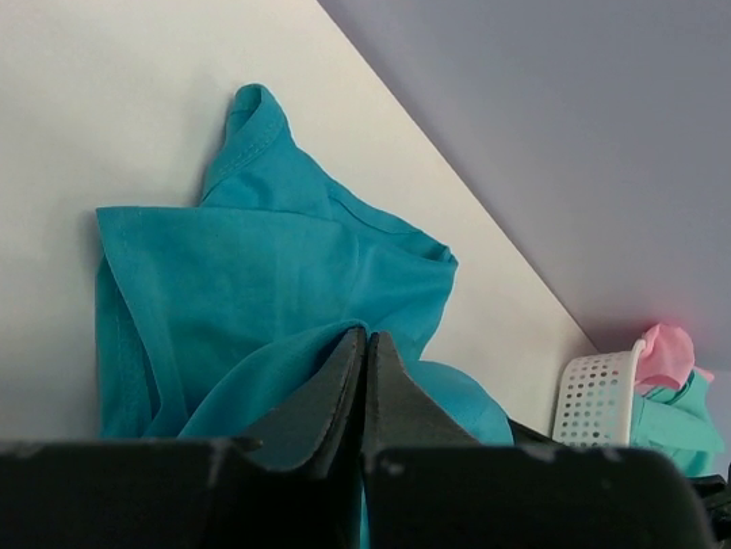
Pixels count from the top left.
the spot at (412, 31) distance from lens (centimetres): 32.1
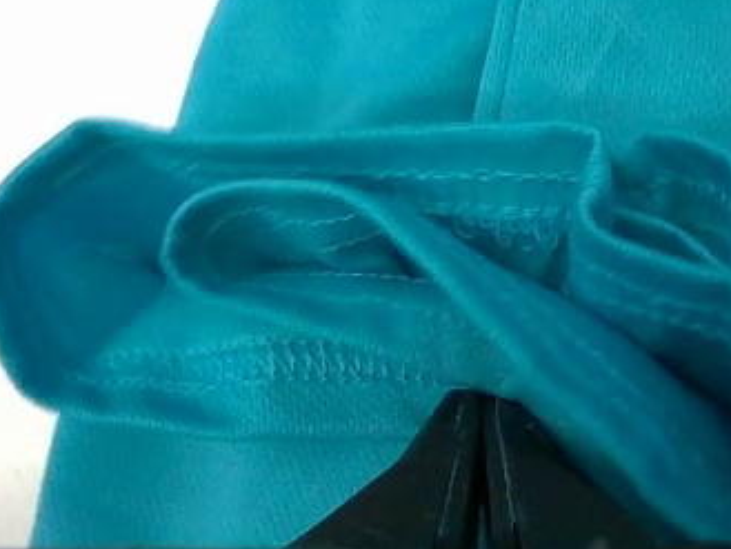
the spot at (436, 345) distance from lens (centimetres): 14.0
